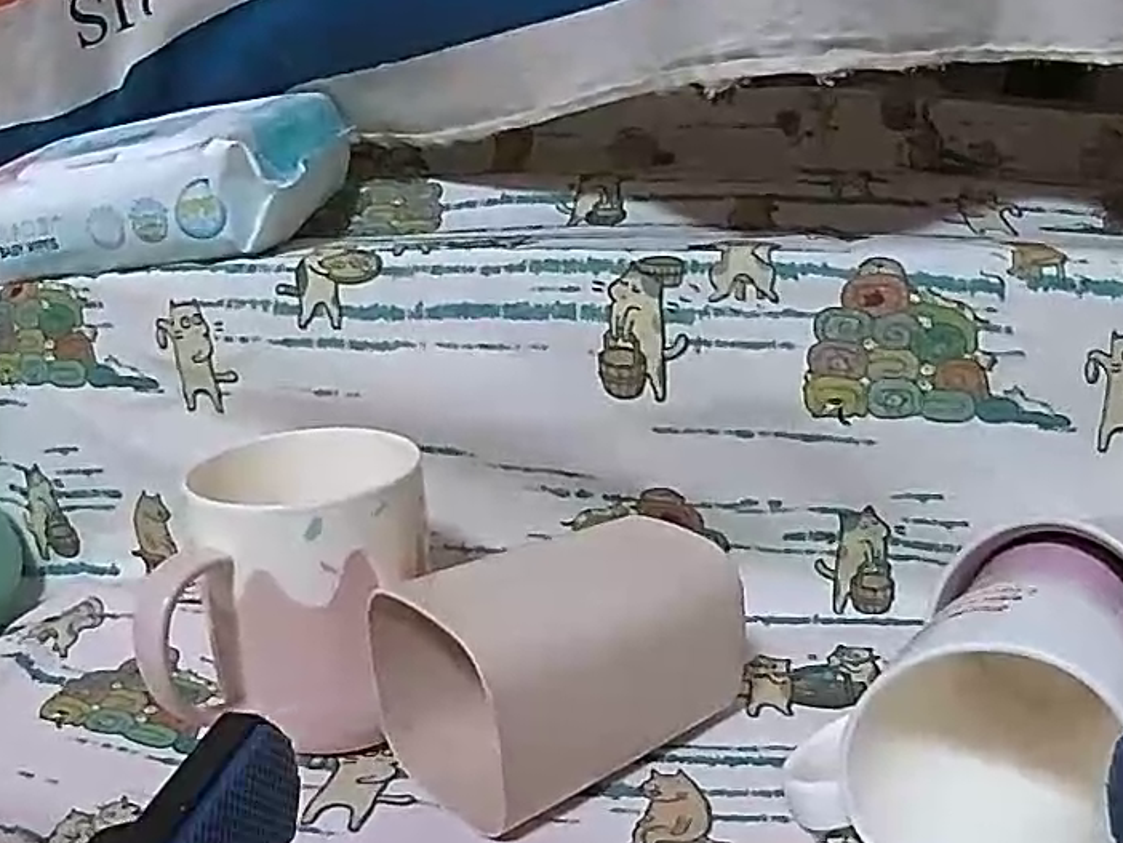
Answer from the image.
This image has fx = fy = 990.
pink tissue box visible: NO
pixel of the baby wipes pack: (147, 199)
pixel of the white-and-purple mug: (1011, 735)
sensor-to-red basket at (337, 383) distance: not in the image
